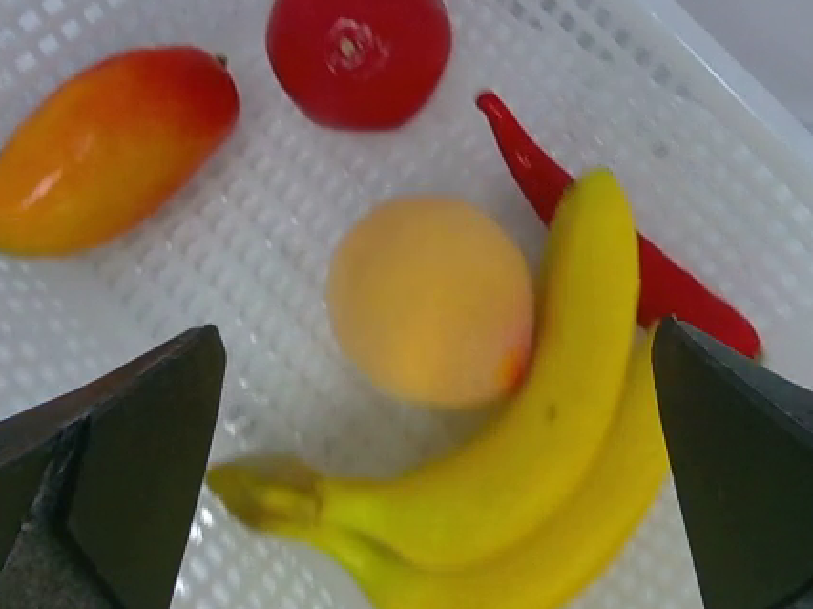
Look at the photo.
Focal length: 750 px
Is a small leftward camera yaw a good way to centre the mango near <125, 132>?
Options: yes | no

yes

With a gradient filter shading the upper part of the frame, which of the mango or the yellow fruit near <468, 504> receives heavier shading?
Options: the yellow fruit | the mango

the mango

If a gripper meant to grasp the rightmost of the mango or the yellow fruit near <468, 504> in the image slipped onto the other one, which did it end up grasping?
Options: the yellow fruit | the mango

the mango

